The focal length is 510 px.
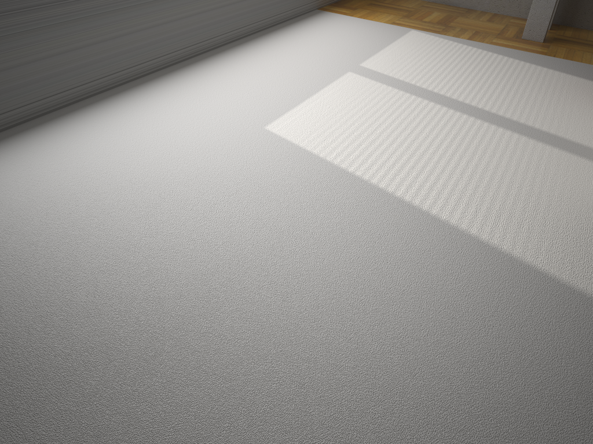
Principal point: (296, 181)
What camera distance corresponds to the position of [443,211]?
2350 millimetres

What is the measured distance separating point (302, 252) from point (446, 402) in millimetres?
768

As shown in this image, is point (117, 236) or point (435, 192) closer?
point (117, 236)

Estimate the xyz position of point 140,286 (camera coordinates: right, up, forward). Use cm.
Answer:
(-55, -37, 182)

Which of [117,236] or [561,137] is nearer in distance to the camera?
[117,236]

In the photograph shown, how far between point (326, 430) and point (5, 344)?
3.30ft

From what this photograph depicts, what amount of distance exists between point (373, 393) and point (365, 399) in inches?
1.4

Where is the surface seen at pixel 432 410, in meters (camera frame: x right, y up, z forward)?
(0.39, -0.66, 1.47)

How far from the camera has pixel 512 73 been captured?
4.12 metres

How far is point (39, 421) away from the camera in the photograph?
4.48ft

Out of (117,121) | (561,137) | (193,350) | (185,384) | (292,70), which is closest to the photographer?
(185,384)

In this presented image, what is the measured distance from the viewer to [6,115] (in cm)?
271

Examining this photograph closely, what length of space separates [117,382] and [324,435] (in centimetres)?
61

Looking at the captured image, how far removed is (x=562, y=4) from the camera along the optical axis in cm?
557

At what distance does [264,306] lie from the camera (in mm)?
1775

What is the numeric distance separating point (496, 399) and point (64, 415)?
1.23m

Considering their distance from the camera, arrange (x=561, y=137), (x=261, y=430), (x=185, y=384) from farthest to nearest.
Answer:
(x=561, y=137) → (x=185, y=384) → (x=261, y=430)

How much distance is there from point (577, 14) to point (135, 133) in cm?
503

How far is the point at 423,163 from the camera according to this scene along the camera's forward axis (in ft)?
8.95

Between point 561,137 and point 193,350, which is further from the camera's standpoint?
point 561,137

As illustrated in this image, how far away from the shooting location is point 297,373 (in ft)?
5.09

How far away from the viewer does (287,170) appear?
2573mm

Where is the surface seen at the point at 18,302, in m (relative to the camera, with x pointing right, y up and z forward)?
(-0.93, -0.41, 1.71)
